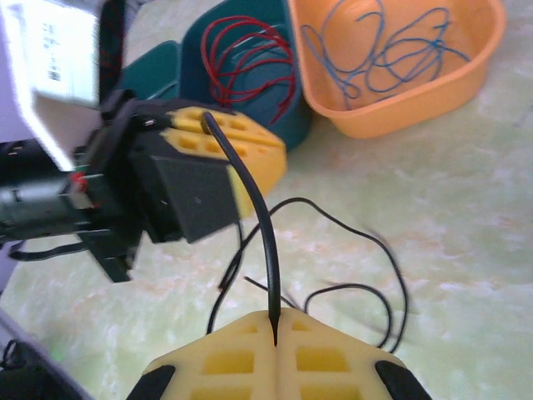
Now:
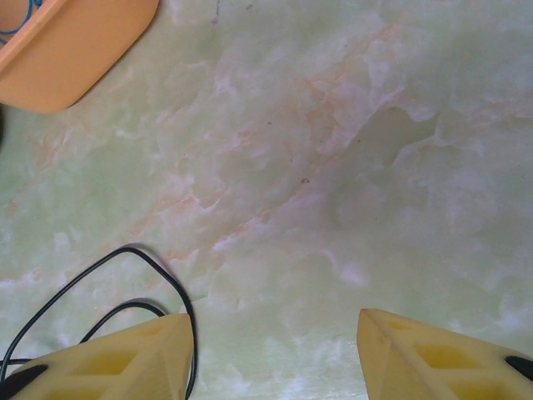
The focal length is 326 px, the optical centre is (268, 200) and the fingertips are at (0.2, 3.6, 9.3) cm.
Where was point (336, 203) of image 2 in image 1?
out of view
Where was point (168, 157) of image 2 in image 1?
[431, 206]
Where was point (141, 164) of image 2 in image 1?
[406, 200]
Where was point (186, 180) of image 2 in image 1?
[439, 229]
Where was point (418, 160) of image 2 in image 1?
out of view
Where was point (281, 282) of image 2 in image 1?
[487, 338]
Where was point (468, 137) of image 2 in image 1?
out of view
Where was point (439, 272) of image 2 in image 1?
out of view
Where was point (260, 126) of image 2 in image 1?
[522, 219]
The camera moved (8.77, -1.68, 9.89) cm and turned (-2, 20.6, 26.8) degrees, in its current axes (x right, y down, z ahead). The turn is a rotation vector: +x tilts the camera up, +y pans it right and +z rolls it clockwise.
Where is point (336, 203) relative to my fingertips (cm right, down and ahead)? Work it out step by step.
Match in image 1: out of view, so can't triangulate
Estimated depth ≈ 17.9 cm
Right of the camera = (x - centre x) * depth / focal length = (336 - 268) * 17.9 / 326 = 3.7 cm
Down from the camera = (y - centre y) * depth / focal length = (203 - 200) * 17.9 / 326 = 0.2 cm
From the fingertips = (right, down, depth) - fingertips = (3.7, 0.2, 17.9) - (0.2, 3.6, 9.3) = (3.5, -3.4, 8.6) cm
Would closing now pinch that exact spot? no
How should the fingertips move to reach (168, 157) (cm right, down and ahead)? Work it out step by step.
Match in image 1: (431, 206)
Lens distortion: small
With the camera's turn undone = (431, 206) rotated by (2, -20.6, -26.8) degrees = (291, 153)
Parallax in x = 291 - 168 = 123 px
Pixels from centre = 291 - 268 = 23 px
Depth = (focal length * move right - pixels from centre * move ahead) / parallax = (326 * 8.77 - 23 * 9.89) / 123 = (2859.02 - 227.47) / 123 = 2631.55 / 123 = 21.4 cm
Right of the camera = (x - centre x) * depth / focal length = (168 - 268) * 21.4 / 326 = -6.6 cm
Down from the camera = (y - centre y) * depth / focal length = (157 - 200) * 21.4 / 326 = -2.8 cm
From the fingertips = (right, down, depth) - fingertips = (-6.6, -2.8, 21.4) - (0.2, 3.6, 9.3) = (-6.8, -6.4, 12.1) cm
Would closing now pinch that exact spot? no
